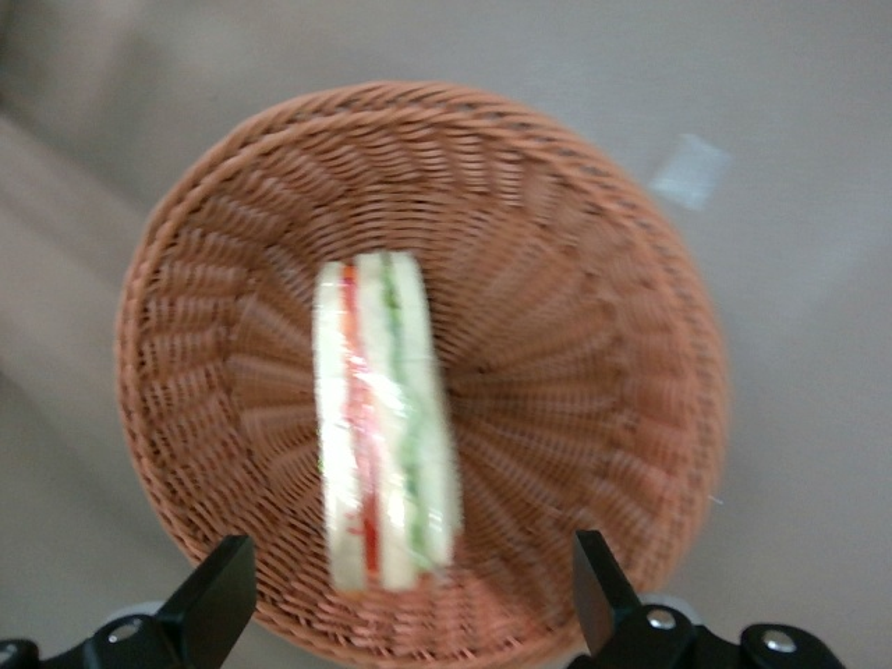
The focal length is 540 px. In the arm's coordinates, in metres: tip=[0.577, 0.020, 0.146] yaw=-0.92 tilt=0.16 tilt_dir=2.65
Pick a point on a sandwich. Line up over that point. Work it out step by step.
Sandwich: pixel (379, 431)
Spot straight below the gripper: (439, 441)
Error right in the image ≈ -0.024 m
Error up in the image ≈ 0.005 m
Image right, in the arm's axes = (cos(yaw), sin(yaw)) = (cos(-0.92), sin(-0.92)) = (0.606, -0.796)
Image up, in the arm's axes = (-sin(yaw), cos(yaw)) = (0.796, 0.606)
Move = error right · image right + error up · image up = -0.024 · (0.606, -0.796) + 0.005 · (0.796, 0.606) = (-0.011, 0.022) m
Goal = tip + move = (0.577, 0.020) + (-0.011, 0.022) = (0.566, 0.042) m
Length of the move = √((-0.011)² + 0.022²) = 0.025 m
Lined up already (within 0.02 m)? 0.025 ≥ 0.02, so no
